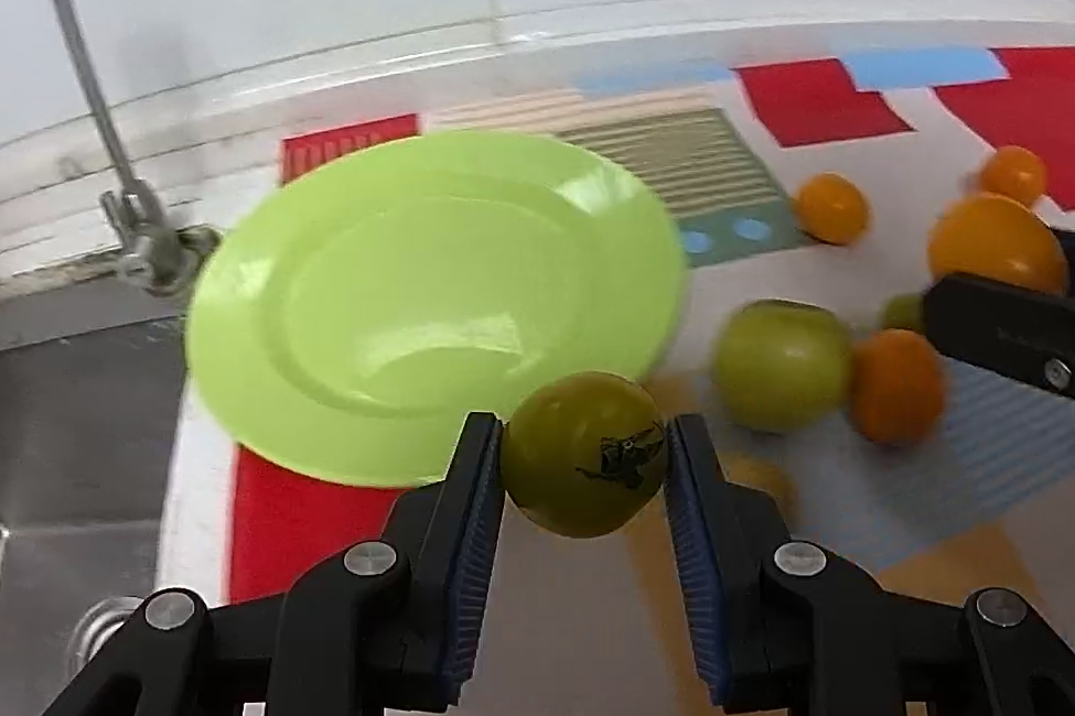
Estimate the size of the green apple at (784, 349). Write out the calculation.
True size ≈ 4.4 cm
Endpoints: (772, 431), (792, 302)
Size in pixels = √((792 - 772)² + (431 - 302)²) = 131 px
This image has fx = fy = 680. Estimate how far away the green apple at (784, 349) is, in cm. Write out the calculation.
Depth = focal length · true size / size in pixels = 680 · 4.4 / 131 = 22.8 cm
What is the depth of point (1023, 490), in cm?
20.4
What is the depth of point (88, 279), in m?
0.341
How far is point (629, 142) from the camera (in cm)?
38.7
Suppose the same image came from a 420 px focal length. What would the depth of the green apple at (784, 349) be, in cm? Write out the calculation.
Depth = focal length · true size / size in pixels = 420 · 4.4 / 131 = 14.1 cm
